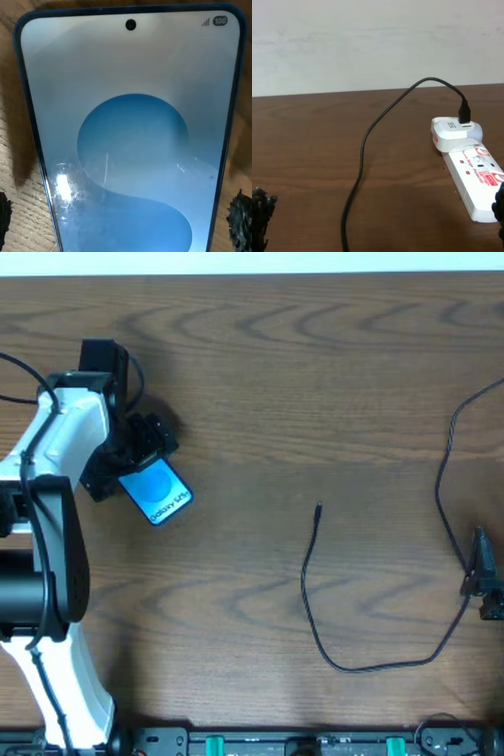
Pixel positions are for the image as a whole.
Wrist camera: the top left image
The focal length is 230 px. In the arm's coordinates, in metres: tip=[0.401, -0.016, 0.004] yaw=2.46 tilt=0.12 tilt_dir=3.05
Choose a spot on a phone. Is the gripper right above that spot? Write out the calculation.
Phone: pixel (130, 125)
Going straight down, the gripper lands at: (118, 196)
Offset right in the image: about 0.005 m
Offset up in the image: about 0.034 m
Image right, in the arm's axes = (cos(yaw), sin(yaw)) = (cos(2.46), sin(2.46)) = (-0.777, 0.630)
Image up, in the arm's axes = (-sin(yaw), cos(yaw)) = (-0.630, -0.777)
Move = offset right * image right + offset up * image up = 0.005 * (-0.777, 0.630) + 0.034 * (-0.630, -0.777) = (-0.025, -0.023) m
Goal = tip + move = (0.401, -0.016) + (-0.025, -0.023) = (0.376, -0.039) m
Distance to move = sqrt((-0.025)^2 + (-0.023)^2) = 0.034 m
Lined up (within 0.02 m)? 0.034 >= 0.02, so no
